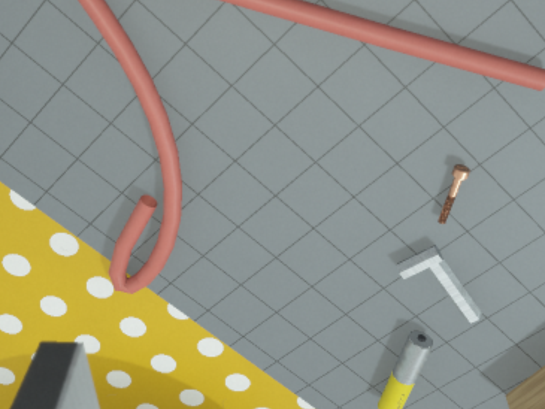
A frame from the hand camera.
Between the bolt located at (459, 176) and the battery located at (405, 373), the greater distance from the camera belongs to the battery.
Between the spot at (45, 35) and the spot at (6, 254), the greater distance from the camera belongs to the spot at (6, 254).
The camera sees the hex key located at (442, 278) at a depth of 26 cm.
The distance from the camera to the spot at (535, 206) is 25 cm.
